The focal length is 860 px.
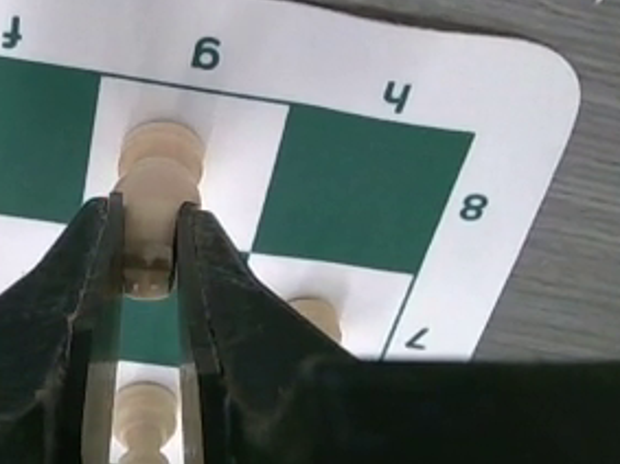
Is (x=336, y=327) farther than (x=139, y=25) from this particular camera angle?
Yes

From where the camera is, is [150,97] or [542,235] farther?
[542,235]

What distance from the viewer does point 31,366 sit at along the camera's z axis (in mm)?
77

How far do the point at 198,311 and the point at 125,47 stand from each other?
7.5 centimetres

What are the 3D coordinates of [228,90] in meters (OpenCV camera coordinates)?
(-0.015, -0.027, 0.163)

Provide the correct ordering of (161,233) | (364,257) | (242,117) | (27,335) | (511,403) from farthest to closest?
(364,257)
(242,117)
(161,233)
(27,335)
(511,403)

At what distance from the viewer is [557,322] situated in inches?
8.31

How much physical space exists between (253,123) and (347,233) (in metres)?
0.034

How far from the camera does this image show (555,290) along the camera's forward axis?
20.5 cm

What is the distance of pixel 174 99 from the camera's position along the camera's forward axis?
0.163m

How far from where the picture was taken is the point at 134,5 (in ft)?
0.493

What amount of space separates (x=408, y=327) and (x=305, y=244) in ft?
0.113

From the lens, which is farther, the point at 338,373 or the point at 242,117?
the point at 242,117

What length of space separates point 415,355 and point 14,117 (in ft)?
0.353

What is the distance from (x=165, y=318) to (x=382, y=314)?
0.049 metres

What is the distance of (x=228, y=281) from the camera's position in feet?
0.351

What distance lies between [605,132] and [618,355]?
0.063 m

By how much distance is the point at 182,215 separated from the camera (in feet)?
0.450

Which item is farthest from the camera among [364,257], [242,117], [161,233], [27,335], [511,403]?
[364,257]

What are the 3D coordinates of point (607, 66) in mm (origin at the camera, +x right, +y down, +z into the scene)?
(56, -32, 172)

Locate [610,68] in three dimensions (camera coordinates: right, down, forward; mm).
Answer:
(57, -32, 172)

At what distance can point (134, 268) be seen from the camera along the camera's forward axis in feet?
0.459

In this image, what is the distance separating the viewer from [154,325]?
0.642ft
